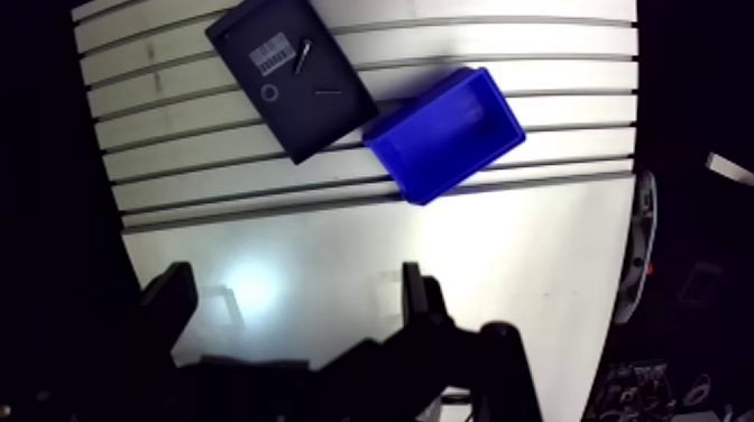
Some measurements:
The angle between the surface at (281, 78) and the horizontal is 2°.
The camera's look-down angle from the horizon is 69°.
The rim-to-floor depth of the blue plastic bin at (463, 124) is 0.07 meters.
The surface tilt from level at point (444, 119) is 1°.
